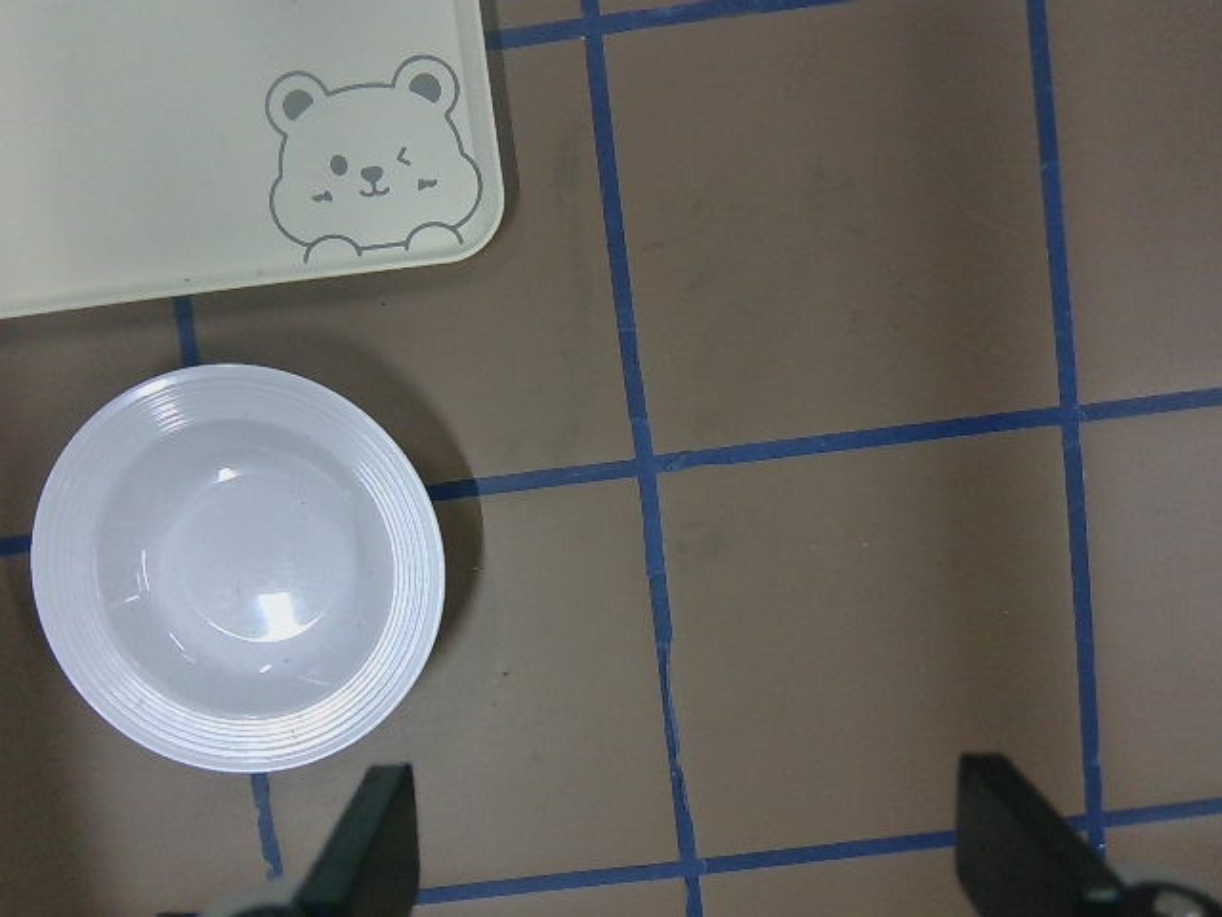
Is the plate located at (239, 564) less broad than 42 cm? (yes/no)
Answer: Yes.
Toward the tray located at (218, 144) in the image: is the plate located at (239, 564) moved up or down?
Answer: Up.
